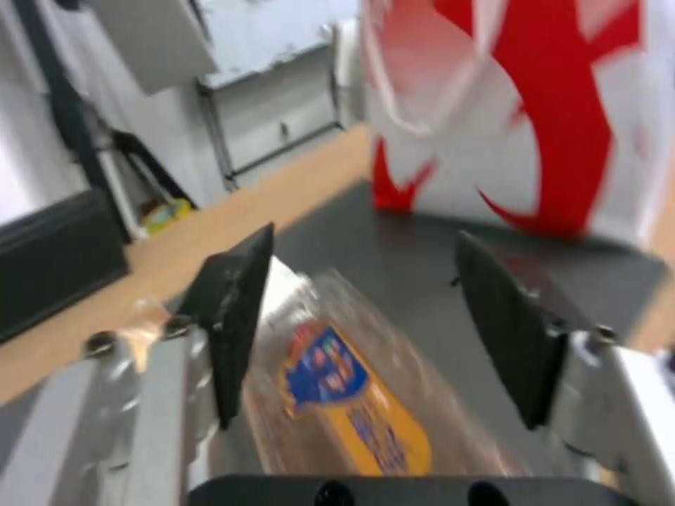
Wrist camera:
(1) I'm checking: point x=200, y=142 further than 150 cm from the camera? (yes/no)
Solution: Yes
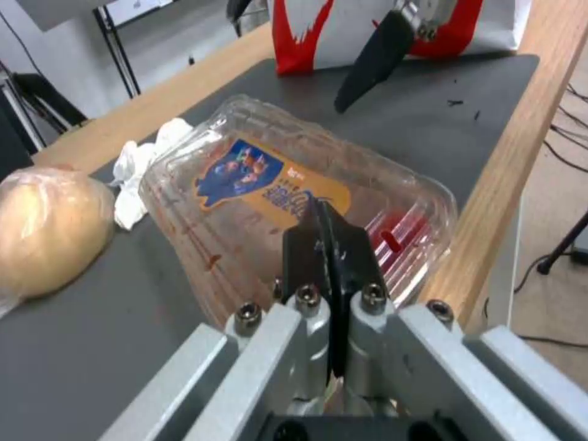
(2) I'm checking: point x=199, y=93 further than 21 cm from the camera? (yes/no)
Solution: Yes
